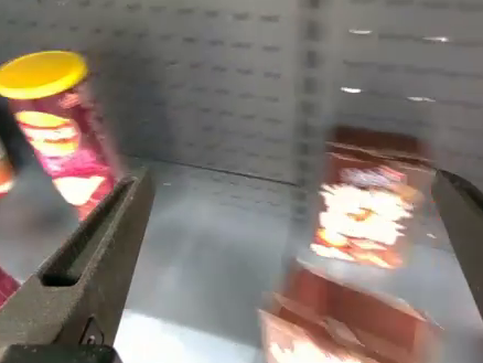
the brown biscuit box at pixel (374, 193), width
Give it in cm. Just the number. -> 9.2
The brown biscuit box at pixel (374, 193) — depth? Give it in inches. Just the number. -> 13.4
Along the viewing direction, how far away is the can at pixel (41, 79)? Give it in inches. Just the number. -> 11.4
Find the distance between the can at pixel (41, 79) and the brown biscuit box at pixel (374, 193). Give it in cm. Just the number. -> 30.2
